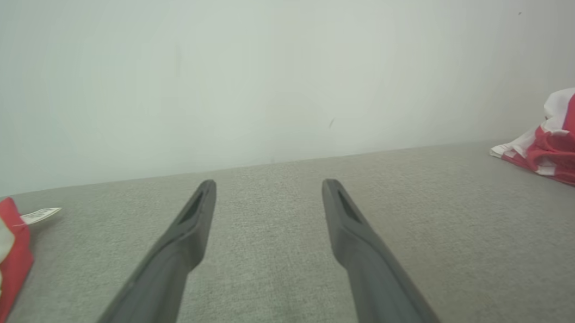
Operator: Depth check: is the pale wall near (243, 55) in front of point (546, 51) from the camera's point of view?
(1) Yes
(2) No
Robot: 1
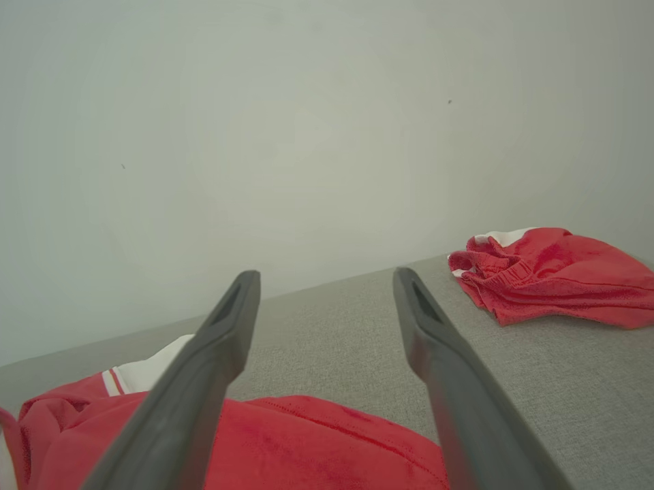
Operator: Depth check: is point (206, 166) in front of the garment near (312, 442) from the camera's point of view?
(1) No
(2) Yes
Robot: 1
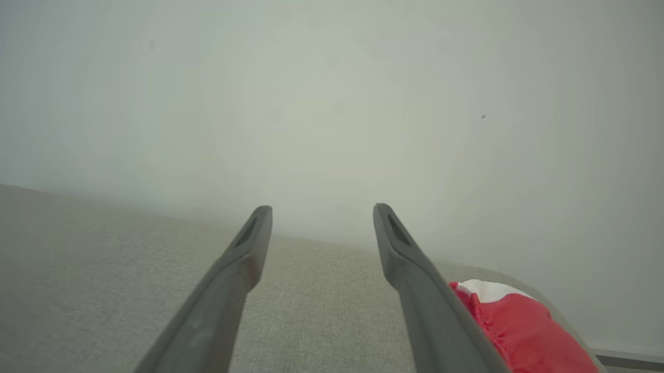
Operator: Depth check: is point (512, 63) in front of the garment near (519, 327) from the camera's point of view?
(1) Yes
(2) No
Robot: 2
